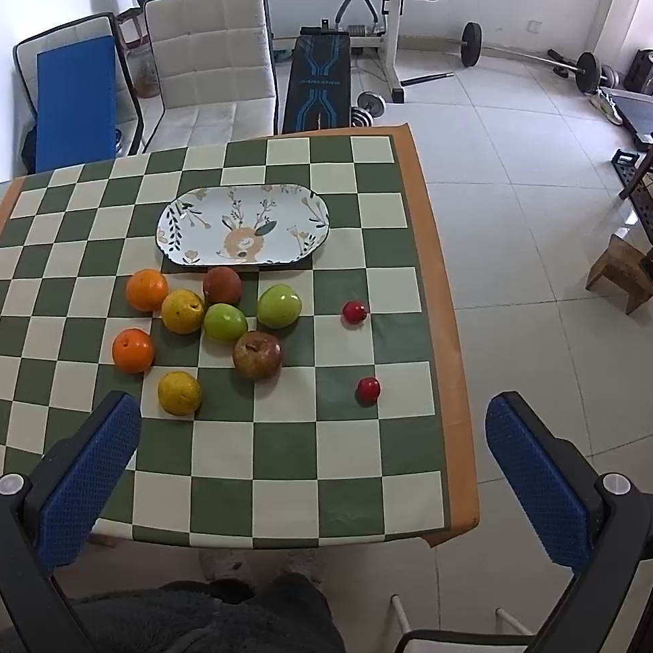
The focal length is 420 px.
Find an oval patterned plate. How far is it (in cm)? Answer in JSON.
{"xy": [269, 223], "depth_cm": 65.1}
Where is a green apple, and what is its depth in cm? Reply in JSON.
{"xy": [280, 305], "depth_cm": 54.0}
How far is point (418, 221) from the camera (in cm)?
65.4
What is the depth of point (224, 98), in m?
1.299
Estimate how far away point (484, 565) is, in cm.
90.1
